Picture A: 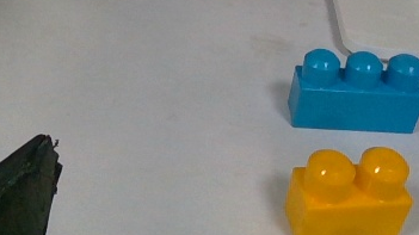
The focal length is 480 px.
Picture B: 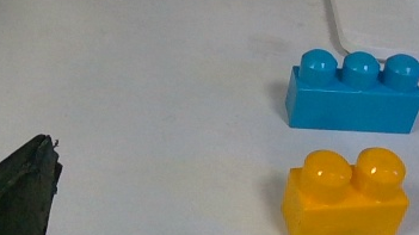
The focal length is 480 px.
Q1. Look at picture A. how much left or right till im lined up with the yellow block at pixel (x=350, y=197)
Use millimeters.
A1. right by 72

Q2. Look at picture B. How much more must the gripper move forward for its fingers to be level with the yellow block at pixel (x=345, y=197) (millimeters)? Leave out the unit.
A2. 115

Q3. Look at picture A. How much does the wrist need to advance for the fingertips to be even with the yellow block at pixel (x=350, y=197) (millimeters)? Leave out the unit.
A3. 115

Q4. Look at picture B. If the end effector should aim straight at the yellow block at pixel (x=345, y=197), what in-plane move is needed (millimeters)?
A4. right by 70 and down by 131

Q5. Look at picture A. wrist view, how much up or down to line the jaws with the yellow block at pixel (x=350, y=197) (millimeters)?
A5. down by 131

